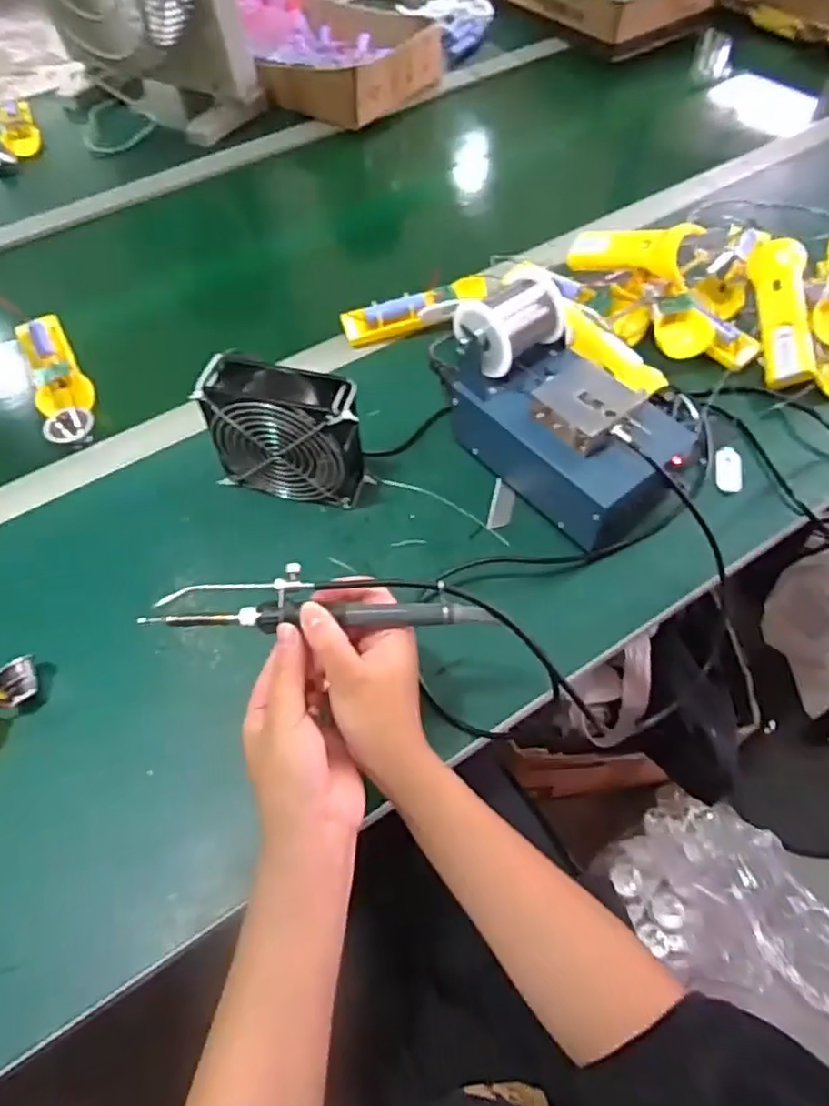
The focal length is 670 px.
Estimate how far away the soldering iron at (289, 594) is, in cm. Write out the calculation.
Edge pixels: (137, 620), (486, 609)
True span across the view ≈ 21.3 cm
Span in pixels = sqrt((486 - 137)^2 + (620 - 609)^2) = 349 px
Depth = focal length * true span / span in pixels = 670 * 21.3 / 349 = 40.9 cm
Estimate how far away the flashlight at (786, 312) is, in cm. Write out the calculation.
Edge pixels: (775, 238), (788, 387)
True span across the view ≈ 15.4 cm
Span in pixels = sqrt((788 - 775)^2 + (387 - 238)^2) = 150 px
Depth = focal length * true span / span in pixels = 670 * 15.4 / 150 = 68.8 cm
